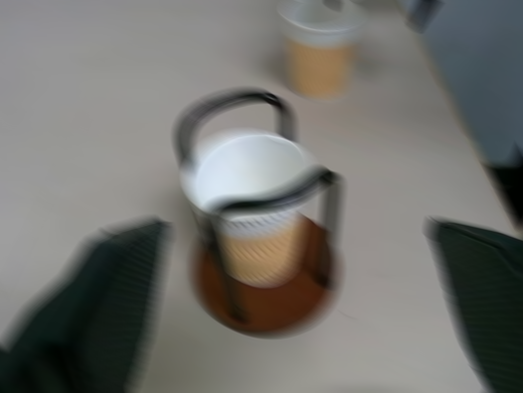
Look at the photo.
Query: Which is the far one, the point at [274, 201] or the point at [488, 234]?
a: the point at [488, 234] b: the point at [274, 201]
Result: b: the point at [274, 201]
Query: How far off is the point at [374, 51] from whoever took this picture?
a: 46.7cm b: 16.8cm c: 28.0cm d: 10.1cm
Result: a: 46.7cm
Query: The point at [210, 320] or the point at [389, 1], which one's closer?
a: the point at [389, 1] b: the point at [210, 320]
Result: b: the point at [210, 320]
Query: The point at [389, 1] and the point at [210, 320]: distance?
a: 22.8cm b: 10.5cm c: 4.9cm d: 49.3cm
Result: d: 49.3cm
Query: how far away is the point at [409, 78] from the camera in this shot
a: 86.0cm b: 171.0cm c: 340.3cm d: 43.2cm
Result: d: 43.2cm
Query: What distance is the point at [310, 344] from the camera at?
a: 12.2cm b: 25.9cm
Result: b: 25.9cm
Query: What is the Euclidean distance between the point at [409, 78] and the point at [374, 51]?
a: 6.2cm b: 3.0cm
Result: a: 6.2cm
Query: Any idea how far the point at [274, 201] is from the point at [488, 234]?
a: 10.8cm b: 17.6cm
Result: a: 10.8cm
